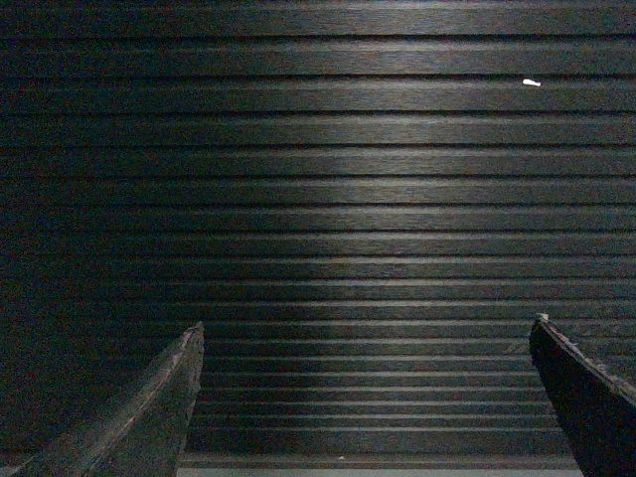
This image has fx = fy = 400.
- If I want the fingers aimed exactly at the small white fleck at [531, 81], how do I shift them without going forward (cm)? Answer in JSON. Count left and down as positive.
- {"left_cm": -11.7, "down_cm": -3.4}
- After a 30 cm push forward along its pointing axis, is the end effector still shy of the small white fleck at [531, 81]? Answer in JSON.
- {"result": false}
